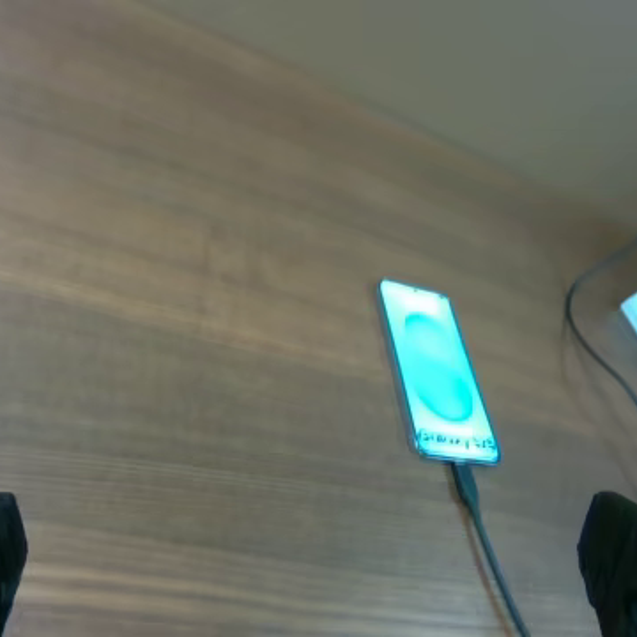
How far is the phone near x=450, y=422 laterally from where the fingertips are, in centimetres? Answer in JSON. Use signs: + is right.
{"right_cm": 9.7}
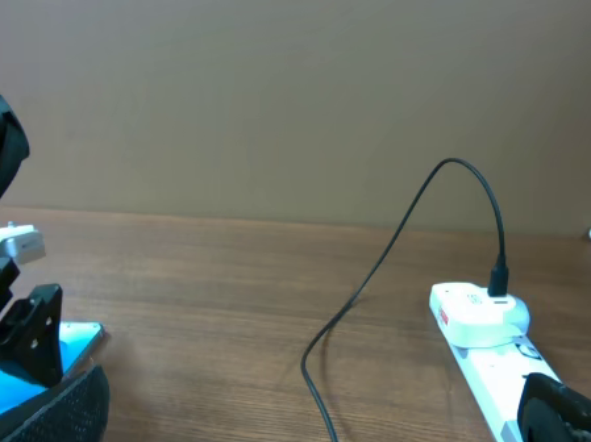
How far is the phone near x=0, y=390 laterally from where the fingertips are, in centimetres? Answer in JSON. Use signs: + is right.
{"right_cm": -24.6}
